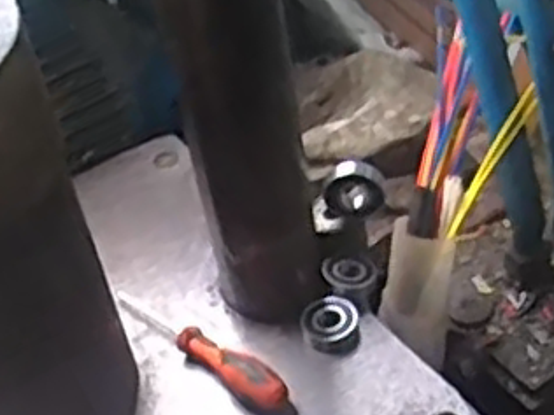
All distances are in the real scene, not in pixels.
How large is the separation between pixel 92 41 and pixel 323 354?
418 millimetres

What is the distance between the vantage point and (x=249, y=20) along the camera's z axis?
53.1 cm

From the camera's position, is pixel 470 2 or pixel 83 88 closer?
pixel 470 2

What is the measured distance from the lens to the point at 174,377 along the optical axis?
2.091 ft

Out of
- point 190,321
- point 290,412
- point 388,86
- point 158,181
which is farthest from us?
point 388,86

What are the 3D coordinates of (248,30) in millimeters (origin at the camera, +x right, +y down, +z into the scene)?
(-14, -90, 535)

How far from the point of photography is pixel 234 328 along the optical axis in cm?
66.4

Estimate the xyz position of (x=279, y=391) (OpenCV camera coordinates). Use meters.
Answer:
(0.002, 0.104, 0.590)

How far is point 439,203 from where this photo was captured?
698 millimetres

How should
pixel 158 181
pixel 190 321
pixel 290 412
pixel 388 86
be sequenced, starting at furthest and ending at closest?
pixel 388 86, pixel 158 181, pixel 190 321, pixel 290 412

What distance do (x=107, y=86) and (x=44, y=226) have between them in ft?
1.420

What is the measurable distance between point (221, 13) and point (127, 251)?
0.860 ft

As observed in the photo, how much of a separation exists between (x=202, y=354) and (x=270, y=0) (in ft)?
0.711

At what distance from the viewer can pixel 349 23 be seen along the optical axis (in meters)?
1.177

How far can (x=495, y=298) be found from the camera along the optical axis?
756 mm

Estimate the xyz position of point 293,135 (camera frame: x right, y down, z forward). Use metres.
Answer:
(0.010, -0.040, 0.588)

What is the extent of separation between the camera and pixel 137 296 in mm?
688

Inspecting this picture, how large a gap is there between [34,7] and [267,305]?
16.44 inches

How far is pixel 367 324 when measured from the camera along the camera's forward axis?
2.111ft

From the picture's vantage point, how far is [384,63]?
3.156ft

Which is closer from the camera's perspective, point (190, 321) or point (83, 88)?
point (190, 321)

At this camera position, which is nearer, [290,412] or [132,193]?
[290,412]

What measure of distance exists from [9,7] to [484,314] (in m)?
0.418
